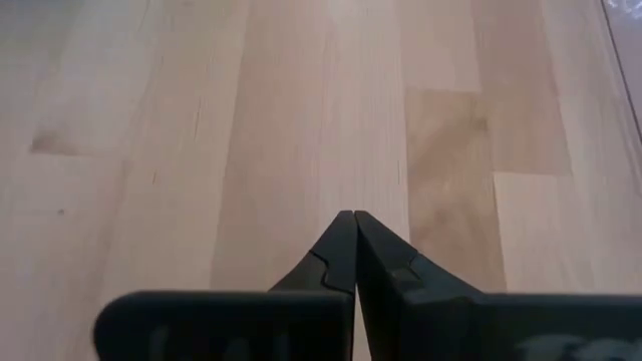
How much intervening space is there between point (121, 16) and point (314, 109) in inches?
4.82

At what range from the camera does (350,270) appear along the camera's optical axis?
68 mm

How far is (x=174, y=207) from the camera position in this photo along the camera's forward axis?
0.499ft

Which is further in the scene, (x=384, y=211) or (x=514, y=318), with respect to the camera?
(x=384, y=211)

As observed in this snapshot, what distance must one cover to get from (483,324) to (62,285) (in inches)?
6.52

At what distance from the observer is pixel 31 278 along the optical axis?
0.137 meters

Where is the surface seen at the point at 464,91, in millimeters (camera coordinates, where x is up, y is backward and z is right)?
(51, -188, 85)

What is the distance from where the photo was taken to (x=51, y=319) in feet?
0.435

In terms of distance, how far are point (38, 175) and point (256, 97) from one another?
109mm

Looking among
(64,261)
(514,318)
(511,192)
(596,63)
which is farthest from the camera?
(596,63)

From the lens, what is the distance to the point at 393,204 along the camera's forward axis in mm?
163

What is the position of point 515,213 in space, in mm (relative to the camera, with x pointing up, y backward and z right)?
(-17, -168, 102)

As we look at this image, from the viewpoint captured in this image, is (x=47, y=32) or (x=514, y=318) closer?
(x=514, y=318)

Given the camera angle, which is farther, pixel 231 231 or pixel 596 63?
pixel 596 63

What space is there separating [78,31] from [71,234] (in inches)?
4.44

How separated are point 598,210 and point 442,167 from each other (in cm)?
8.8

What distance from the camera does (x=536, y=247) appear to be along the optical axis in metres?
0.163

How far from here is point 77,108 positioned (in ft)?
0.533

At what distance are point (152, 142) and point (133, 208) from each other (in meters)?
0.033

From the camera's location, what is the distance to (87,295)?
13.7cm

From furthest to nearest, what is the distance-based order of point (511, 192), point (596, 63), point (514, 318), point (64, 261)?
point (596, 63) > point (511, 192) > point (64, 261) > point (514, 318)

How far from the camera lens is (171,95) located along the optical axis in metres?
0.170

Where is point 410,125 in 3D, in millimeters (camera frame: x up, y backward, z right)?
(29, -178, 50)
